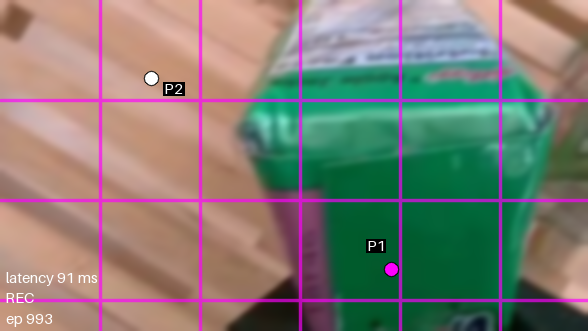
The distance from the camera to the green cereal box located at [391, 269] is 0.069 meters.
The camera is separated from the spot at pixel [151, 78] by 0.217 meters.
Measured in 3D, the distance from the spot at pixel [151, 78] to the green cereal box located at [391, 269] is 0.168 meters.
